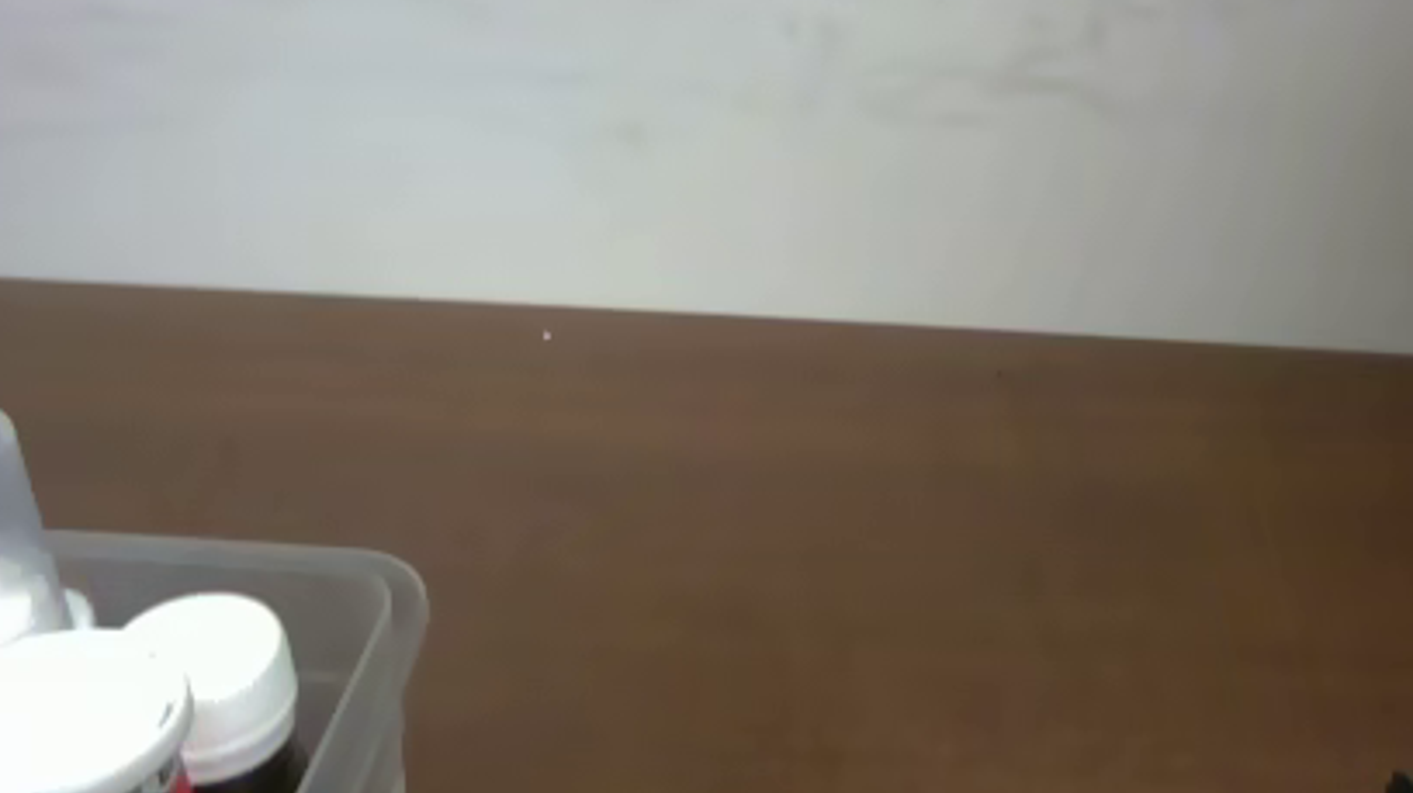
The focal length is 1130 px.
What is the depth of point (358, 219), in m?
0.615
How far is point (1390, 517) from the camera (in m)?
0.473
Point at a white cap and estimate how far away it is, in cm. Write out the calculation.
Position in the image: (216, 638)
Endpoints: (190, 595), (262, 764)
Apparent size = √((262 - 190)² + (764 - 595)²) = 184 px
Real size ≈ 3.3 cm
Depth = focal length · real size / apparent size = 1130 · 3.3 / 184 = 20.3 cm
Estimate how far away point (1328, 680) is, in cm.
37.9
